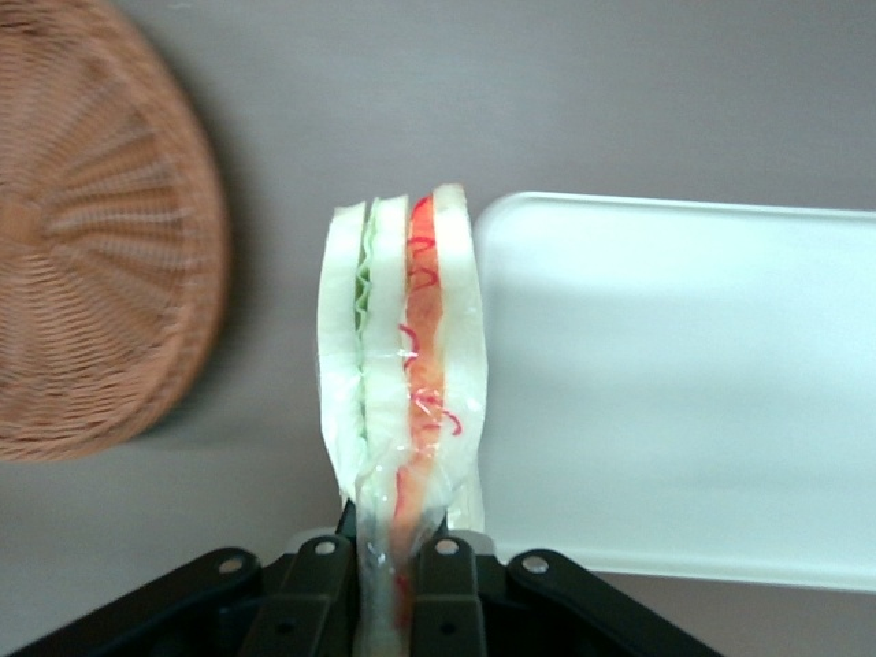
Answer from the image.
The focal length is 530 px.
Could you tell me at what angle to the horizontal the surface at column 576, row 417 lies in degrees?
0
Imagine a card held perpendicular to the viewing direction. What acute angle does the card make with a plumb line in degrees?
75
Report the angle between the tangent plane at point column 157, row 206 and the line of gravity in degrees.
81
